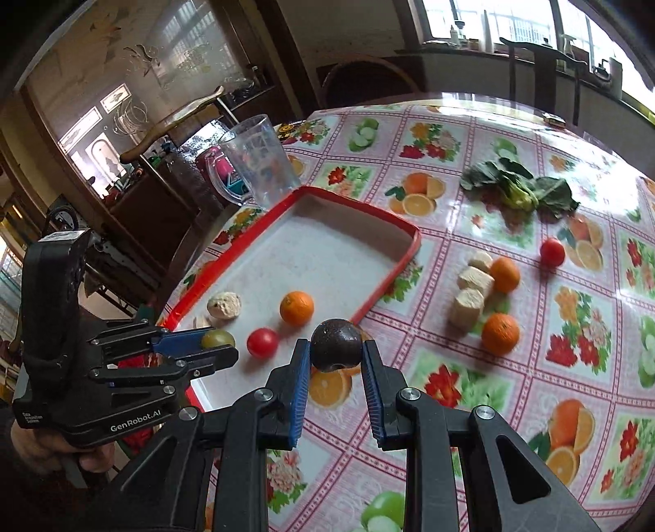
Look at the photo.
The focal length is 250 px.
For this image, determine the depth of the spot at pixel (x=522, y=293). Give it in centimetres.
Approx. 20.6 centimetres
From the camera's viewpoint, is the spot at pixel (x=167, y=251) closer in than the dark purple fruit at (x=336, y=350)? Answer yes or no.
No
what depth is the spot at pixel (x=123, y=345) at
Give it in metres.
Approx. 0.136 metres
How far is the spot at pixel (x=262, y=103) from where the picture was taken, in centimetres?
Approx. 121.0 centimetres
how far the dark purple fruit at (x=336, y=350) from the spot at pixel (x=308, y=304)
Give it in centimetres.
Approx. 13.5 centimetres
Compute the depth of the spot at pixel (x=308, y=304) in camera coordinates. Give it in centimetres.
Approx. 24.8 centimetres
